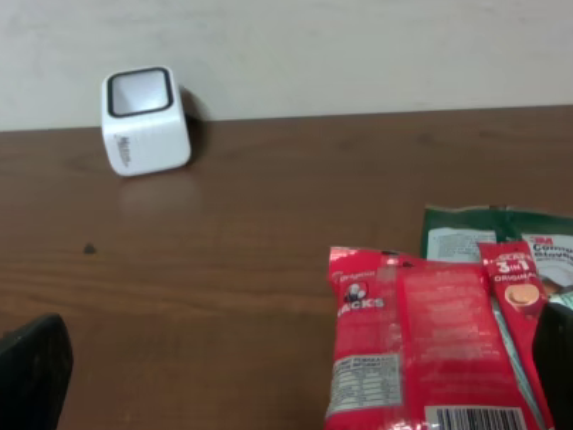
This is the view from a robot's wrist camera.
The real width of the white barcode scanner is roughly 85 mm.
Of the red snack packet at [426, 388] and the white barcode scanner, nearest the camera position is the red snack packet.
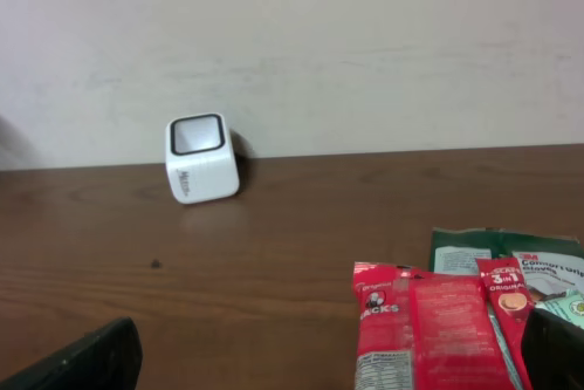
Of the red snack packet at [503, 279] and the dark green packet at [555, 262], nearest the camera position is the red snack packet.
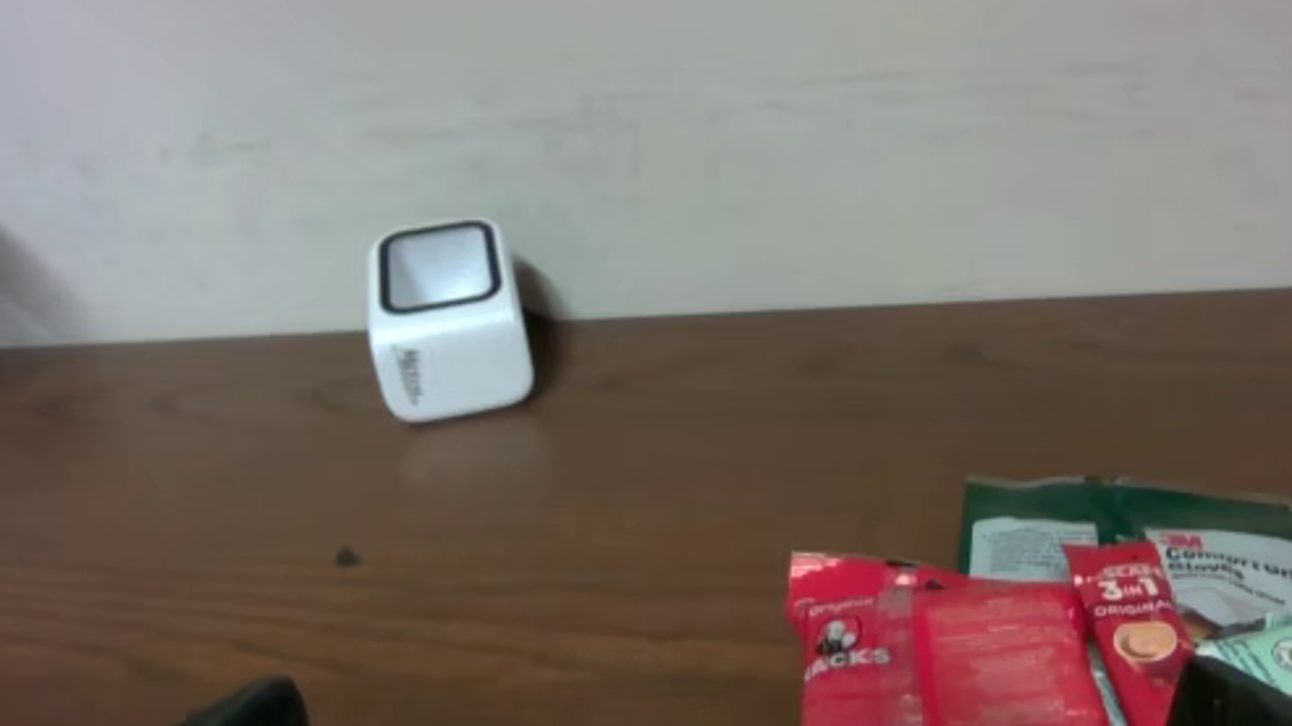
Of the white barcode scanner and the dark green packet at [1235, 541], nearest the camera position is the dark green packet.
